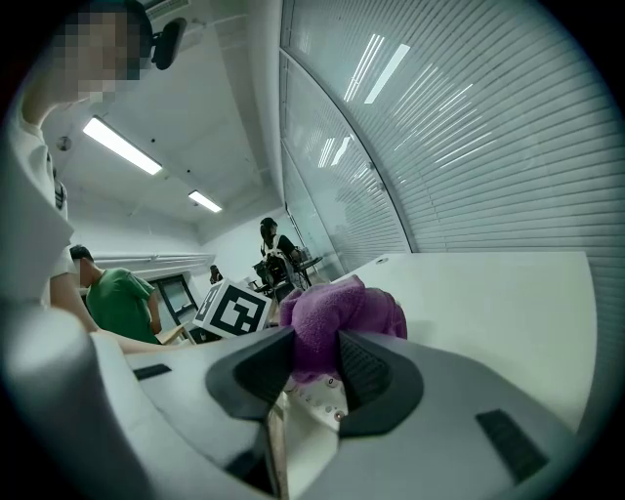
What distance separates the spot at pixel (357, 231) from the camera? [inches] 40.0
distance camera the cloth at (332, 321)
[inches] 3.8
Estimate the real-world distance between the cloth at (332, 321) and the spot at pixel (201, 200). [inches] 145.5
